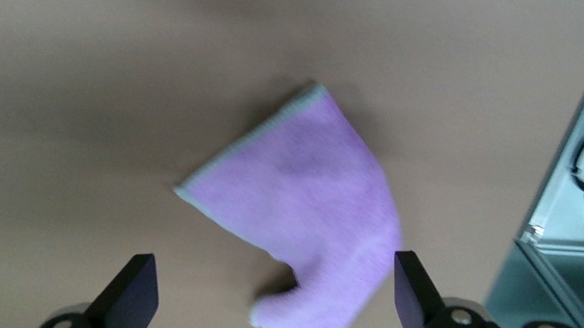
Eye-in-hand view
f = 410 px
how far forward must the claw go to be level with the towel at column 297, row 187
0.110 m
